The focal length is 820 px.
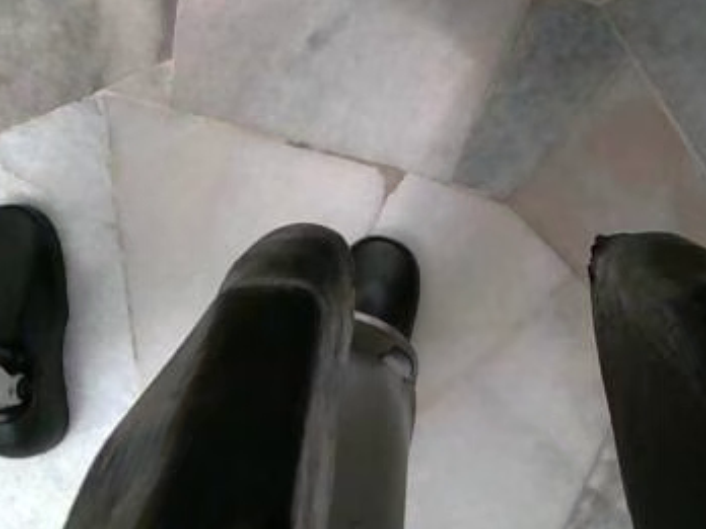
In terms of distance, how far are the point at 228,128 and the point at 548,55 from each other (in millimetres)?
261

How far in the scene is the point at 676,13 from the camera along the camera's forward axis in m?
0.614

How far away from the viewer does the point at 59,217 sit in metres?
0.669

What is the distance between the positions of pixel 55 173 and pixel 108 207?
0.050m

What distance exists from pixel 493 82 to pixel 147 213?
0.294m

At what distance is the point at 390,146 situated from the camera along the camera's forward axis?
0.642 metres

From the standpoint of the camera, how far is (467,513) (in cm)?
65.7

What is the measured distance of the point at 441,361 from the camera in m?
0.650

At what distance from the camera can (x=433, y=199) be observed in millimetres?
642

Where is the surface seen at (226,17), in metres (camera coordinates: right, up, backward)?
(-0.100, 0.197, -0.645)

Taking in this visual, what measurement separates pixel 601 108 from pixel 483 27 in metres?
0.113

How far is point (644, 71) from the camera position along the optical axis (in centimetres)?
62.0

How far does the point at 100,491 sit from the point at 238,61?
2.005 ft

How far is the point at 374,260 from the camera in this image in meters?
0.625

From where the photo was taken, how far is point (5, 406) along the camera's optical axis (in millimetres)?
603

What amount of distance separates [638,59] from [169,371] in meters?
0.621

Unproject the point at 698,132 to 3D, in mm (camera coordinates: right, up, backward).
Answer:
(273, 104, -620)

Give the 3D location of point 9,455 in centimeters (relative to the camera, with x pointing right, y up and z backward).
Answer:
(-26.2, -14.5, -65.9)
